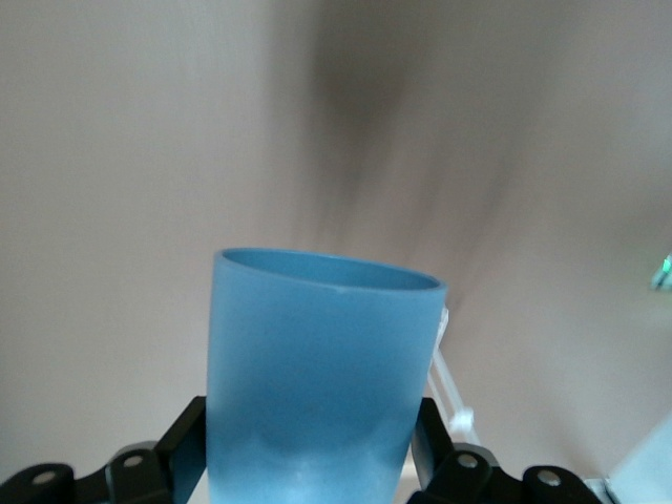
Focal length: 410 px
* **pixel (641, 80) ↔ the cup at (315, 378) distance:** 17.8 inches
* **the cup at (315, 378) distance to camera:** 4.2 inches
* **pixel (450, 266) distance from pixel (256, 417):** 15.7 inches
* **farther target (pixel (450, 266), pixel (401, 39)):** Pixel (450, 266)
